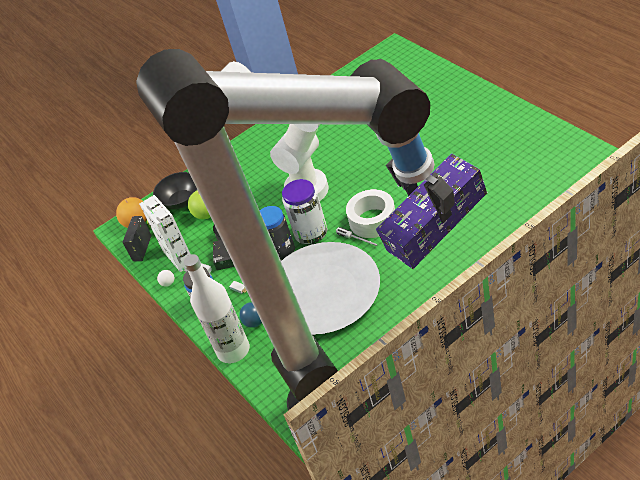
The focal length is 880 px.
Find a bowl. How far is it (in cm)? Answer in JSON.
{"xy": [175, 190], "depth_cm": 234.5}
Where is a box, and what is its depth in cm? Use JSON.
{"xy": [422, 217], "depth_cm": 156.3}
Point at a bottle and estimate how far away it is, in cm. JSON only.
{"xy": [216, 314], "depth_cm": 180.5}
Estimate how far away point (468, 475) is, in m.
2.133
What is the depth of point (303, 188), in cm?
203.7
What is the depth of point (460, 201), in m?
1.589
